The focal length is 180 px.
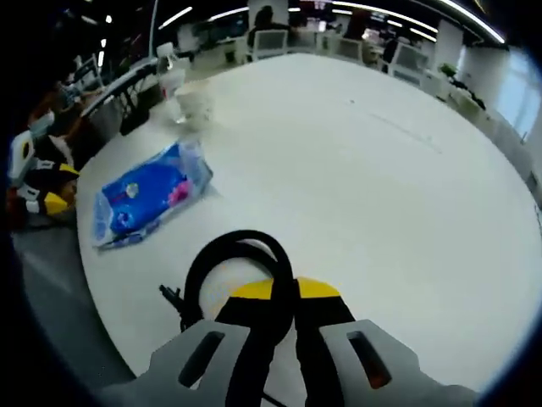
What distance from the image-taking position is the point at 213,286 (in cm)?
13.8

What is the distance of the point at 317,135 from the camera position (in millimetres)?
258

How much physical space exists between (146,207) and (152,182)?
1.31 inches

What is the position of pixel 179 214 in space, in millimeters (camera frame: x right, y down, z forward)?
(-113, 18, 182)

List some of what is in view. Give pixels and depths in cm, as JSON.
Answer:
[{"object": "cup", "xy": [194, 103], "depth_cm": 23.3}, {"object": "packet", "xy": [149, 202], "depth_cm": 17.1}]

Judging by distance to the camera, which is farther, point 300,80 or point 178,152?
point 300,80

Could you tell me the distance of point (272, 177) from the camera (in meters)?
0.21

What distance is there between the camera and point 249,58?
1.82 metres

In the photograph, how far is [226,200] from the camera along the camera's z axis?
0.19 metres

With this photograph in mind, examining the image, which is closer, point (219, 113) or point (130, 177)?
point (130, 177)

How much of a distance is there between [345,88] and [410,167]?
306mm

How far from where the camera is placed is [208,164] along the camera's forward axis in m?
0.23

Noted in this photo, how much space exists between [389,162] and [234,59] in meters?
4.34

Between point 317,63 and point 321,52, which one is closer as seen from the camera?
point 317,63

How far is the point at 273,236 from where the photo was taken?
16.7 centimetres

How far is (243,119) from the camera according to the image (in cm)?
29.1

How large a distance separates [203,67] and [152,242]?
444.8 cm

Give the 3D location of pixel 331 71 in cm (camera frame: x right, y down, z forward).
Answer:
(18.7, -45.8, 50.6)
